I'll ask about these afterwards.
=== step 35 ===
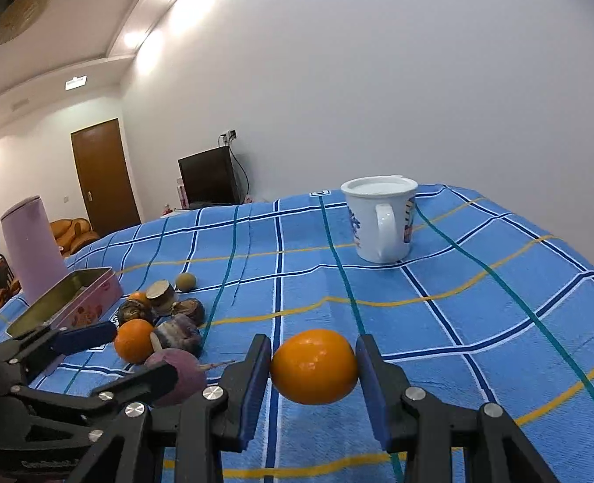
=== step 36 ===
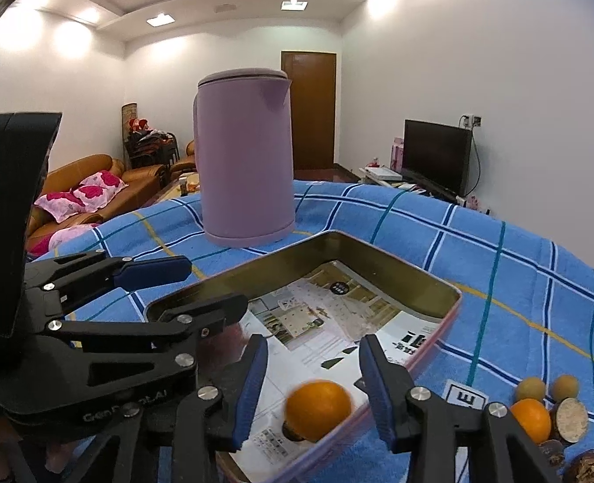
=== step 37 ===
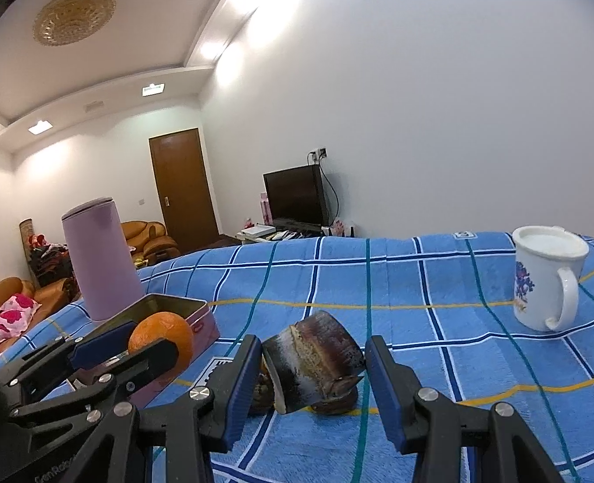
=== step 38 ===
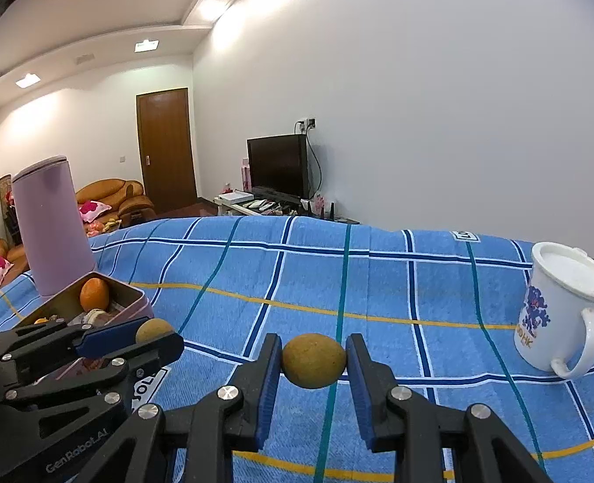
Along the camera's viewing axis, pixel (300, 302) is 276 millimeters out.
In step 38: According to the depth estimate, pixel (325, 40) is 1416 millimeters from the camera.
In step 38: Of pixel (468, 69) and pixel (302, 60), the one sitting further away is pixel (302, 60).
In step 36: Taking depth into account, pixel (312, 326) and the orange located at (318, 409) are 103 millimeters apart.
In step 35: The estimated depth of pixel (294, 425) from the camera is 142 millimeters.
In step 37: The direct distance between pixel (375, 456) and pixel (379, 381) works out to 100 millimeters.
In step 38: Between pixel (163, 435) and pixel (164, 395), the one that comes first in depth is pixel (163, 435).
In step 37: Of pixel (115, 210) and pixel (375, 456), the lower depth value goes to pixel (375, 456).
